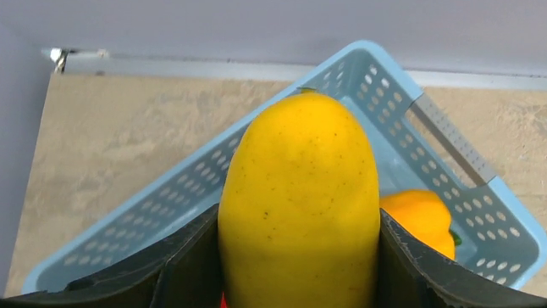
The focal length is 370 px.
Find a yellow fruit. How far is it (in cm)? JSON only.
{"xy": [300, 193], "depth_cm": 10.3}
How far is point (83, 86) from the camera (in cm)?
35.0
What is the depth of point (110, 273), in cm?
8.1
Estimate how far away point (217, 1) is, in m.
0.294
